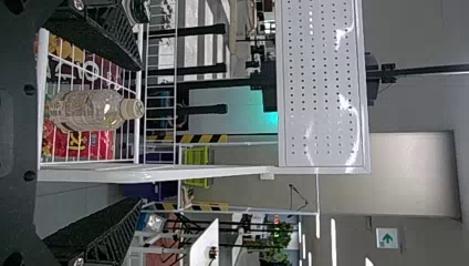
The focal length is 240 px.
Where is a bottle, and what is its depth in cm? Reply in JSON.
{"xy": [96, 110], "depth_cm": 34.0}
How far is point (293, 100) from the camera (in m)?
0.529
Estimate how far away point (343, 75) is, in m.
0.522
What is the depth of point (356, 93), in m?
0.516
